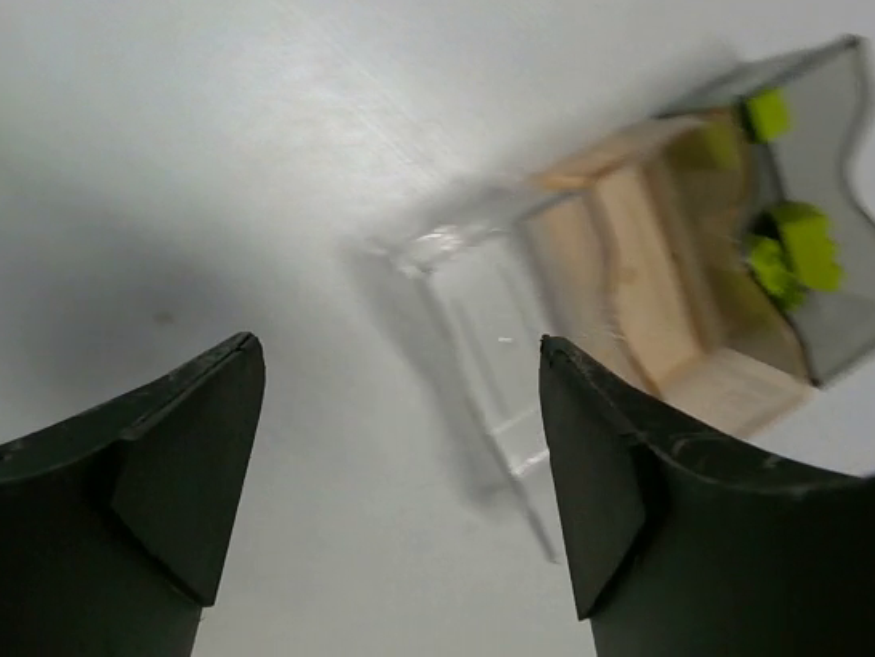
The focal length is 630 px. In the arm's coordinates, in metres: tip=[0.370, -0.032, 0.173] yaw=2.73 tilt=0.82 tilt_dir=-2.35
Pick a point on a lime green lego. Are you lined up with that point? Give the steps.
Lime green lego: at (766, 108)
Going straight down, the gripper lands at: (292, 271)
Gap right in the picture: about 0.234 m
Gap up in the picture: about 0.079 m
Picture right, in the arm's axes = (cos(yaw), sin(yaw)) = (cos(2.73), sin(2.73)) = (-0.916, 0.400)
Picture up, in the arm's axes = (-sin(yaw), cos(yaw)) = (-0.400, -0.916)
Move = gap right * picture right + gap up * picture up = 0.234 * (-0.916, 0.400) + 0.079 * (-0.400, -0.916) = (-0.246, 0.021) m
Target = tip + move = (0.370, -0.032) + (-0.246, 0.021) = (0.124, -0.011) m
Distance to move = sqrt((-0.246)^2 + 0.021^2) = 0.247 m
Lined up (within 0.02 m)? 0.247 >= 0.02, so no
